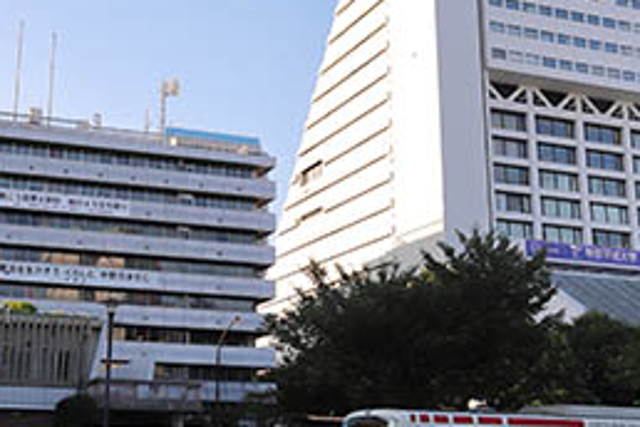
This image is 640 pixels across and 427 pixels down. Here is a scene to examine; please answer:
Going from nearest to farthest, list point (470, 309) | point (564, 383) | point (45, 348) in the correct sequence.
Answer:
1. point (470, 309)
2. point (564, 383)
3. point (45, 348)

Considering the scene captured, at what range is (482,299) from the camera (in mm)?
36753

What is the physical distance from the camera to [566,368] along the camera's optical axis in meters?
50.9

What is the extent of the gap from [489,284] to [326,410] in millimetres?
13100

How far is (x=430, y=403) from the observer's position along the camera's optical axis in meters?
36.8

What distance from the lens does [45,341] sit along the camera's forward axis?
66602 millimetres

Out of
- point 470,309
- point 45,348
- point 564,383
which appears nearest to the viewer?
point 470,309

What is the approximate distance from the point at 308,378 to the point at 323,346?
6.39ft

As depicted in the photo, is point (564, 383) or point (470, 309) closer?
point (470, 309)

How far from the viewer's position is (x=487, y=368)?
37.2 meters

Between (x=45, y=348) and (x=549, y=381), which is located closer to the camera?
(x=549, y=381)

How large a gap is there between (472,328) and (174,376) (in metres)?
47.2

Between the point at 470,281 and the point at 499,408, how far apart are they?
5.50 meters

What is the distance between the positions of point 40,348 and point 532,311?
39228 mm

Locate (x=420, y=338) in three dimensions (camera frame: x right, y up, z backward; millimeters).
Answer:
(3484, -4420, -35762)

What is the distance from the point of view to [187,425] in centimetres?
7266

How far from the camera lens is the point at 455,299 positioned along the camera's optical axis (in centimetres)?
3656

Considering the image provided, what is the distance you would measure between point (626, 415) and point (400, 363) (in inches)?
501

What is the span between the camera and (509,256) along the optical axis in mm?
38420

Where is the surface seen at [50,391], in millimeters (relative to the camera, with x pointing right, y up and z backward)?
(-18120, -11970, -65739)

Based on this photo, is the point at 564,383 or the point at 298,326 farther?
the point at 564,383

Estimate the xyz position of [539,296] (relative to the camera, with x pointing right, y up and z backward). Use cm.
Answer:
(825, -315, -3889)

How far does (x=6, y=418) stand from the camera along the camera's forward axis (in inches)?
2530
